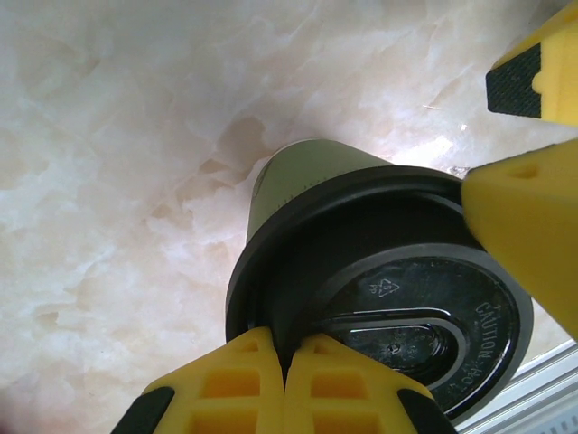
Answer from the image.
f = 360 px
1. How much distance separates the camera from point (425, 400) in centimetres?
approximately 6.0 cm
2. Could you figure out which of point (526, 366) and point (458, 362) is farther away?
point (526, 366)
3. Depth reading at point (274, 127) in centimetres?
approximately 18.2 cm
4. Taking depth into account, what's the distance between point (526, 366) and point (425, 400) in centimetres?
approximately 30.5 cm
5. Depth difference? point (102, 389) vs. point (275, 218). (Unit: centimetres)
approximately 14.9 cm
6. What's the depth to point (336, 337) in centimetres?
approximately 8.9 cm
